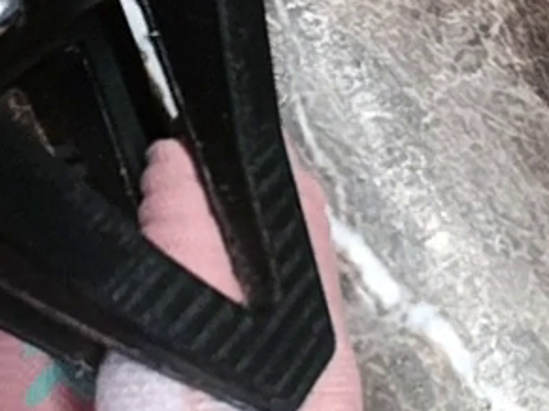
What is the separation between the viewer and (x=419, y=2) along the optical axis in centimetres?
13.3

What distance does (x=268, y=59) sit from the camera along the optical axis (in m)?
0.087

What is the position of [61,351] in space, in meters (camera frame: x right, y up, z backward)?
(-0.032, -0.022, -0.091)

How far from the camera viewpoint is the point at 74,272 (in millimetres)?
66

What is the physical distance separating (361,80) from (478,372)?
0.063 m

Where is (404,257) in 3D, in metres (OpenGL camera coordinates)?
(0.025, -0.010, -0.123)

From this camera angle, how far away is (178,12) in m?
0.084

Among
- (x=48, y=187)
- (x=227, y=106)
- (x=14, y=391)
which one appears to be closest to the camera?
(x=48, y=187)

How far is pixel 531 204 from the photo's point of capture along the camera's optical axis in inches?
5.00

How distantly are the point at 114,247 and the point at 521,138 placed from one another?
0.094 metres

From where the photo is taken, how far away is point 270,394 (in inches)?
3.39

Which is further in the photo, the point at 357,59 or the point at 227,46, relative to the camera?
the point at 357,59

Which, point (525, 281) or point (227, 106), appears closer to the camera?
point (227, 106)

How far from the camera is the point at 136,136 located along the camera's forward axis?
9.7cm

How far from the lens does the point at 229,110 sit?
3.31 inches

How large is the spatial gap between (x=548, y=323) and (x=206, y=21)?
3.56 inches

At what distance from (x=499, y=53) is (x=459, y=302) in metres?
0.054

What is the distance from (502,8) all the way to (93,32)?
90 millimetres

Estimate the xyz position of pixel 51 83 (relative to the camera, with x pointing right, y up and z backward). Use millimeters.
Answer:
(-36, 20, -99)

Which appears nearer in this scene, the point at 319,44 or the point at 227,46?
the point at 227,46

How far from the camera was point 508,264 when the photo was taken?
125 mm

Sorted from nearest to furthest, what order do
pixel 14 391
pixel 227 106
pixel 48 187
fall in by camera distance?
pixel 48 187
pixel 227 106
pixel 14 391
